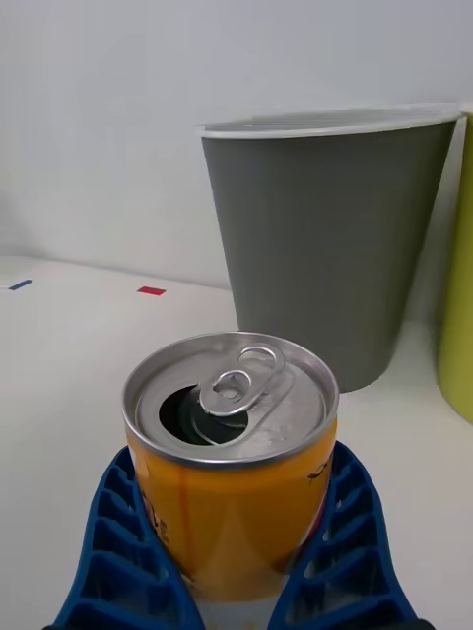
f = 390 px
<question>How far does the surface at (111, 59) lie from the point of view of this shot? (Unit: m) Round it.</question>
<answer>0.48 m.</answer>
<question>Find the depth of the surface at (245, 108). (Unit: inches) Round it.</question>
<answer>17 in.</answer>
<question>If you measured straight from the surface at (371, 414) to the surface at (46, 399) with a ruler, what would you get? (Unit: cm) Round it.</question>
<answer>31 cm.</answer>
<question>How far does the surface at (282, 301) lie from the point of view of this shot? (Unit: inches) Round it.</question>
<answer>12 in.</answer>
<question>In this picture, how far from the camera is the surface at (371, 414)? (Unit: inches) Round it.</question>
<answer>13 in.</answer>
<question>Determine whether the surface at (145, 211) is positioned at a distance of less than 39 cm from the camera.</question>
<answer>No.</answer>
